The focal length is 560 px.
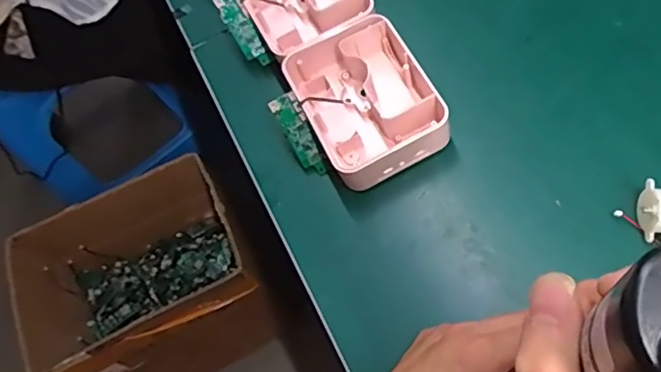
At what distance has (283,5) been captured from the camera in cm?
54.4

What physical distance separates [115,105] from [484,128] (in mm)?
1117

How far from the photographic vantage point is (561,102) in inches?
17.77

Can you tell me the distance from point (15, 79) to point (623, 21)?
0.868 m

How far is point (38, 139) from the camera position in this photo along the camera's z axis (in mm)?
1131

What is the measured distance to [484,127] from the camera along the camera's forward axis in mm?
460

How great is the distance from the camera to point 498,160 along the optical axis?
44.4 cm

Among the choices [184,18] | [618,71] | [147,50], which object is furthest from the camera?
[147,50]

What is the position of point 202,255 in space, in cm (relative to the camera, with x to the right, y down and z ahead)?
(-22.9, 12.9, 113.7)

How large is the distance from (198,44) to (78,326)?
717 millimetres

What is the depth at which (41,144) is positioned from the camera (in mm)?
1139

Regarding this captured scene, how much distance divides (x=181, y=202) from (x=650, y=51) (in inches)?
34.15

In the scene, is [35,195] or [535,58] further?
[35,195]

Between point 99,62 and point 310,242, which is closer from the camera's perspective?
point 310,242

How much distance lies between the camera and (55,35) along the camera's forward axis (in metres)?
0.861

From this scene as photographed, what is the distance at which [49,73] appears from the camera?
92.7cm

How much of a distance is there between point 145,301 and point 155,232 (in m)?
0.127

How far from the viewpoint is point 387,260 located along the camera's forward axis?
44.3 centimetres

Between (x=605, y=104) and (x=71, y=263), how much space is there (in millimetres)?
979

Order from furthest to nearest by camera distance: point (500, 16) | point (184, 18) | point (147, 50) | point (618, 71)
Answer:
point (147, 50) > point (184, 18) > point (500, 16) > point (618, 71)

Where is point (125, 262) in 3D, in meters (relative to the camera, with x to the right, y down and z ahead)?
(-0.365, 0.138, 1.144)

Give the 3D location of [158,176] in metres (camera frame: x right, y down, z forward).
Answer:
(-0.277, -0.019, 1.019)

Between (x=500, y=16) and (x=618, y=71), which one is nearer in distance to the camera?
(x=618, y=71)
